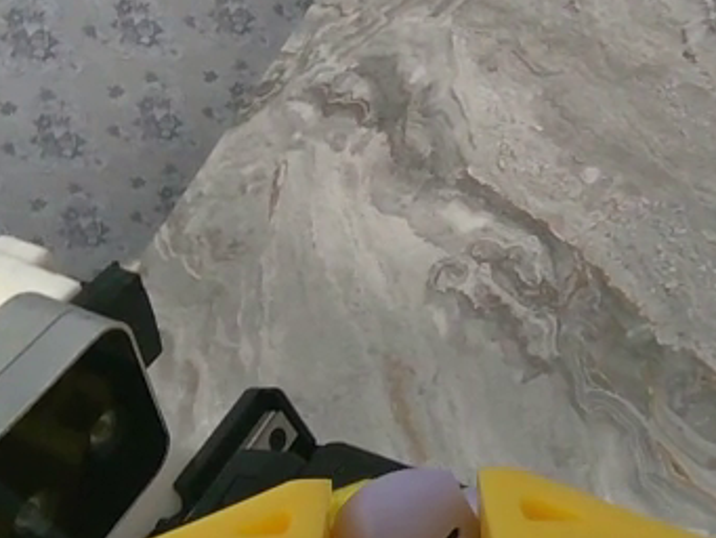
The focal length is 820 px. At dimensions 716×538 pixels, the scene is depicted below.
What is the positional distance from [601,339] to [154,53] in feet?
1.582

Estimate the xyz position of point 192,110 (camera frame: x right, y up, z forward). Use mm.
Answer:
(-151, 145, 746)

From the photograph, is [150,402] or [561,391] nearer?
[150,402]

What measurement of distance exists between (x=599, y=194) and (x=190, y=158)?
44.4 cm

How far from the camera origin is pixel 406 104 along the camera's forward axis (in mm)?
562

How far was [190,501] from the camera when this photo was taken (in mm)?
197

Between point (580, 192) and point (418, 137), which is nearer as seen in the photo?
point (580, 192)

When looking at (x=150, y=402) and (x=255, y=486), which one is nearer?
(x=150, y=402)

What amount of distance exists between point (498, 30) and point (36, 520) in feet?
1.509

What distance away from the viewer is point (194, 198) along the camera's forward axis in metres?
0.695

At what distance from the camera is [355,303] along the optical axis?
1.691ft

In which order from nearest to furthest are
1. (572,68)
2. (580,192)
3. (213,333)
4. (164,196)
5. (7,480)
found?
(7,480) → (580,192) → (572,68) → (213,333) → (164,196)

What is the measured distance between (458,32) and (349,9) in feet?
0.451

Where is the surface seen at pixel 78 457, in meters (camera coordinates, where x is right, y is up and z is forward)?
(-0.048, -0.032, 0.148)

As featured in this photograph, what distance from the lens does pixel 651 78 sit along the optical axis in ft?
1.419

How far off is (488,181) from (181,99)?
1.184ft

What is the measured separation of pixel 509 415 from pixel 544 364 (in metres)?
0.031

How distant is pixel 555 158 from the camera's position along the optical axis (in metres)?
0.456

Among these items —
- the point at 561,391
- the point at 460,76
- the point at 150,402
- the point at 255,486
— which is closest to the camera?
the point at 150,402

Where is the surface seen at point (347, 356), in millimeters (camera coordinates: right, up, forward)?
(-6, -52, 502)

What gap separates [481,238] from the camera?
468 millimetres

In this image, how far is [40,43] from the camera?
65.3 centimetres

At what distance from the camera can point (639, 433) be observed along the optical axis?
363 mm
